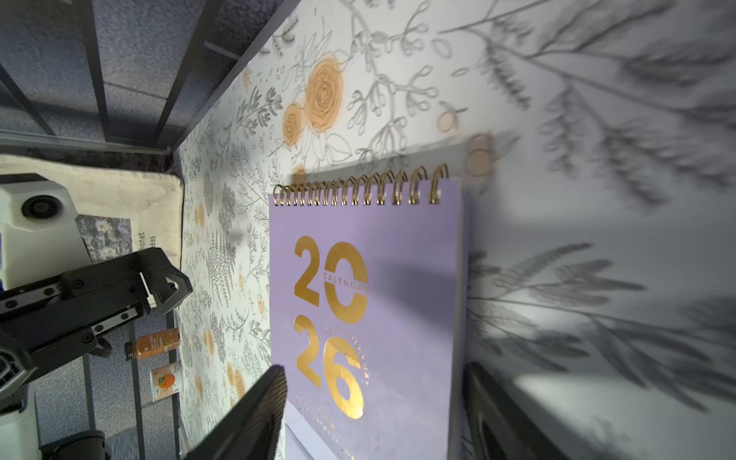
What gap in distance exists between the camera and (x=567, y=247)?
0.074m

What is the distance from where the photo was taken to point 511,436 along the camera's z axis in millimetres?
65

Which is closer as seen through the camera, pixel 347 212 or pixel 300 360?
pixel 347 212

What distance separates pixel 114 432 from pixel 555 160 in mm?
1161

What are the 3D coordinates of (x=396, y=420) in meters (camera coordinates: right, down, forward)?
(0.010, 0.069, 0.101)

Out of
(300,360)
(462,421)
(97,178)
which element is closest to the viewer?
(462,421)

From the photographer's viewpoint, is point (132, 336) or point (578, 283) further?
point (132, 336)

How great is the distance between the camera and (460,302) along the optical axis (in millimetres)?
87

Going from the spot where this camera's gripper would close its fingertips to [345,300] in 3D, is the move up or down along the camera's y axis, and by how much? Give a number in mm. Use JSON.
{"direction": "up", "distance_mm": 21}

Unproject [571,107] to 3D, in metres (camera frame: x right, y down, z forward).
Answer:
(0.056, -0.033, 0.072)

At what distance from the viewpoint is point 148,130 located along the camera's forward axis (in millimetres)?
544

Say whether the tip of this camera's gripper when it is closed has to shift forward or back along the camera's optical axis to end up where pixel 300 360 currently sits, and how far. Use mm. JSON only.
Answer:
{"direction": "forward", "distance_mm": 55}

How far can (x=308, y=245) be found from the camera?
13.8 centimetres

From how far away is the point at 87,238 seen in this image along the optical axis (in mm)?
492

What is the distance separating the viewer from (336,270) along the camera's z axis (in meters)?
0.122

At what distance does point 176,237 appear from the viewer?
0.569 meters

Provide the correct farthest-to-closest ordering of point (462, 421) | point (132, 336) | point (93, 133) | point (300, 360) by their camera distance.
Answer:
point (132, 336), point (93, 133), point (300, 360), point (462, 421)

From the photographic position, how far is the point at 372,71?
12.5 cm

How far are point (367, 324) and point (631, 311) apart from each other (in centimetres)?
8.2

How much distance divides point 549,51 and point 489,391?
3.77 inches

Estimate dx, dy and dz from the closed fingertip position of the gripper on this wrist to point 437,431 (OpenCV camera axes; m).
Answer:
(0.022, 0.013, -0.007)

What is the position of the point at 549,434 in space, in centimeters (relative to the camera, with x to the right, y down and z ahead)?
(5.6, 5.9, 8.0)

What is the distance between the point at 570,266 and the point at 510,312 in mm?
23

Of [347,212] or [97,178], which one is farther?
[97,178]

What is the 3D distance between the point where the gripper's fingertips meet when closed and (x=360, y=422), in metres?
0.037

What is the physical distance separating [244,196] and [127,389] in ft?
2.881
